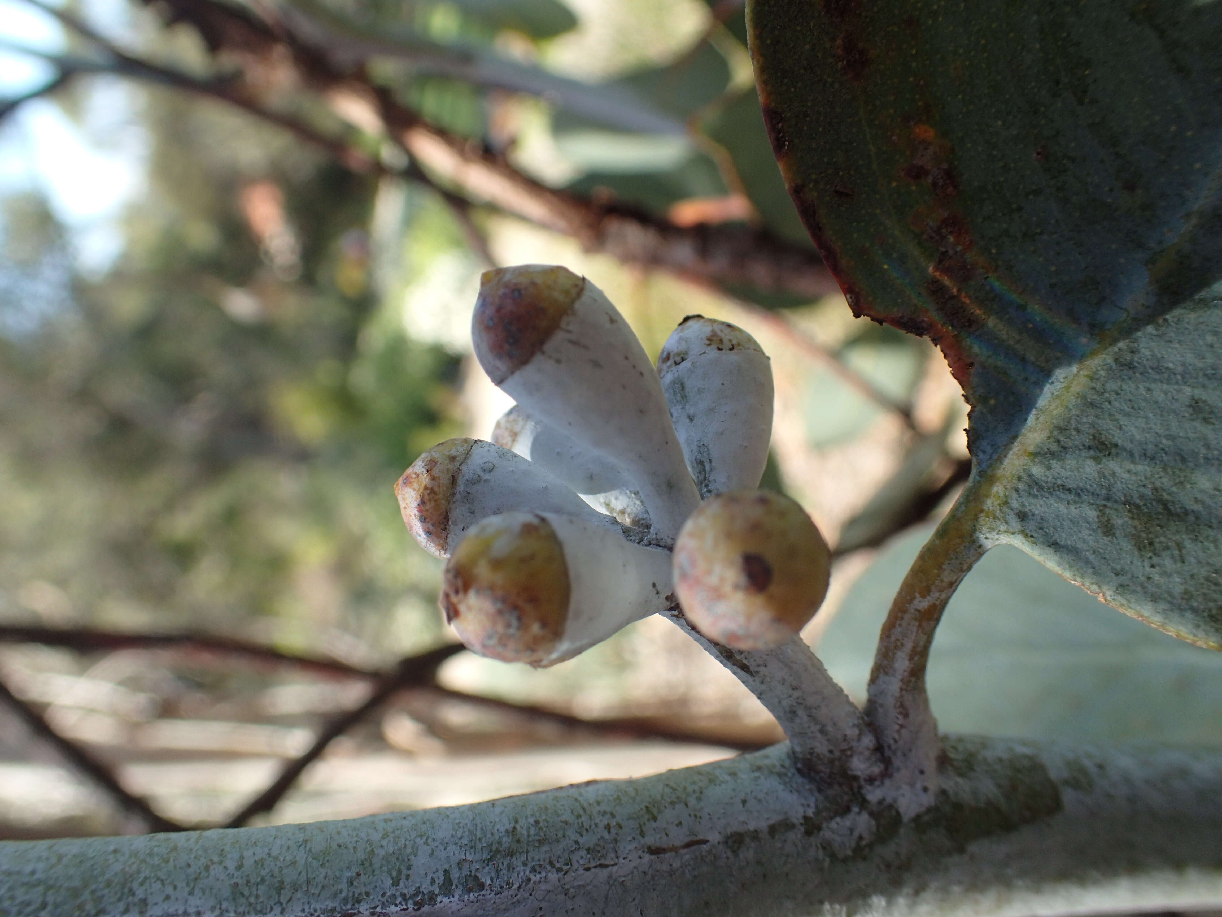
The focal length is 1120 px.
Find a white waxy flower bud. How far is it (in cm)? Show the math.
Location: (584, 379)
Edges: (494, 272), (692, 509)
Span in the image = sqrt((692 - 494)^2 + (509 - 272)^2) = 309 px
Actual span: about 1.3 cm
Distance = focal length * actual span / span in the image = 1120 * 1.3 / 309 = 4.7 cm
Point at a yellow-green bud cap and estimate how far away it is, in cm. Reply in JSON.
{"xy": [750, 569], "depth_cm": 4.1}
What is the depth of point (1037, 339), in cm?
5.8
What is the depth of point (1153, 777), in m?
0.059
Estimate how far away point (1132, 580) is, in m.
0.053
